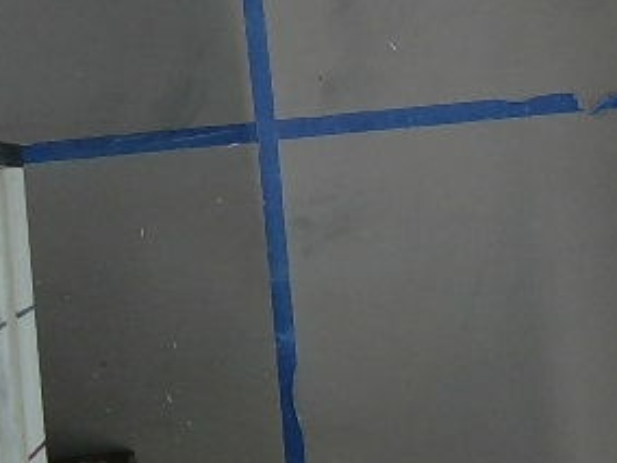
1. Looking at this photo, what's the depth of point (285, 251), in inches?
The depth is 19.7 inches.
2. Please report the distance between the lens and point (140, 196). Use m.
0.494 metres.
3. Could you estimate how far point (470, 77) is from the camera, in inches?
Somewhere near 19.2 inches.
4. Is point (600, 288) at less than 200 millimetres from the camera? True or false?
false
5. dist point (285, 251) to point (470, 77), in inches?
roughly 4.9 inches
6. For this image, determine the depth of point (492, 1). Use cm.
That's 48.1 centimetres.
